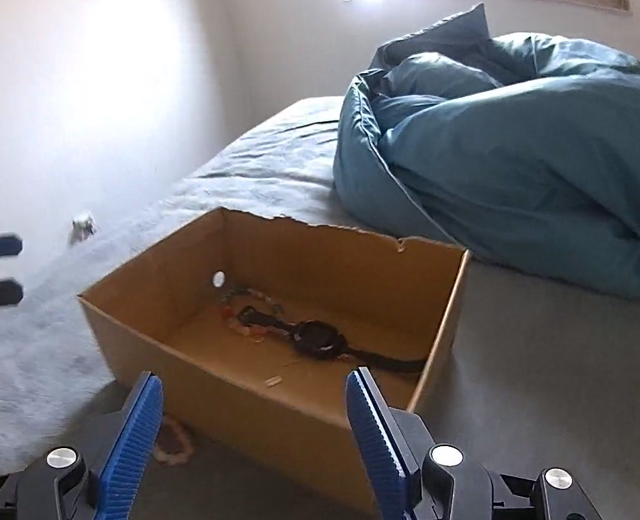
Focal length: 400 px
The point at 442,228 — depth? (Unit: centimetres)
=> ~54.8 cm.
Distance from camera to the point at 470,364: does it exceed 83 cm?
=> Nope.
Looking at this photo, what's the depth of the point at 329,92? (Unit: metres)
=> ~1.995 m.
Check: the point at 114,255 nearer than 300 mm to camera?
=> Nope.
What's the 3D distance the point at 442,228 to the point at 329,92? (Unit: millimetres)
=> ~1677 mm.
